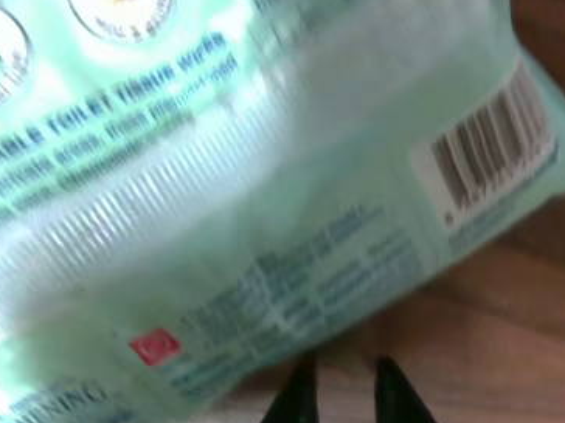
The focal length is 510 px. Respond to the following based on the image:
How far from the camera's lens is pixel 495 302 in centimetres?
10.3

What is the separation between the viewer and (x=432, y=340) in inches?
4.05

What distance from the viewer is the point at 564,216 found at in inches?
4.00

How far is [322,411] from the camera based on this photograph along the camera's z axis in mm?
102

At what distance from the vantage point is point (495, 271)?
0.335 ft

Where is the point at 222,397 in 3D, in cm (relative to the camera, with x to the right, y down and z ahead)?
(-1.2, 3.7, 10.0)

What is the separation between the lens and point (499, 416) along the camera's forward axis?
0.106 meters

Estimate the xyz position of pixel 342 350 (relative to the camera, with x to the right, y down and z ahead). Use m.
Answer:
(0.012, 0.029, 0.101)

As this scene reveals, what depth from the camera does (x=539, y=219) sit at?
101 millimetres

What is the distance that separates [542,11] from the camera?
0.314ft

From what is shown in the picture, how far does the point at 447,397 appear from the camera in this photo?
105mm
